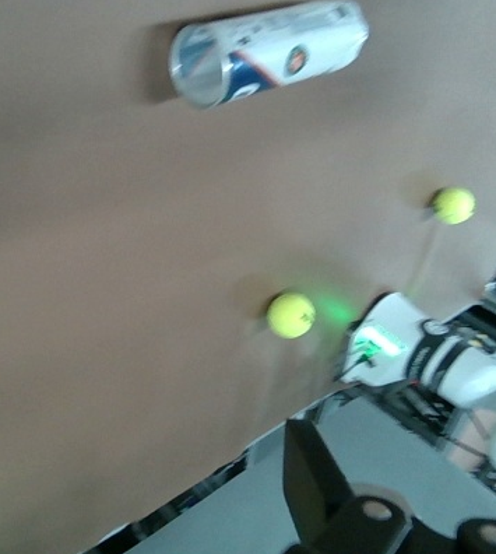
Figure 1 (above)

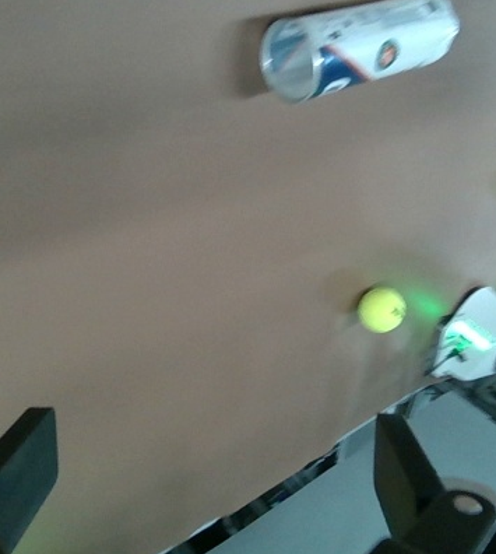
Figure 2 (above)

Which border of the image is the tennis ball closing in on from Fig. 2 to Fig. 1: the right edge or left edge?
left edge
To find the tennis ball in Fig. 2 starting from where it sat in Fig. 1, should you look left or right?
right
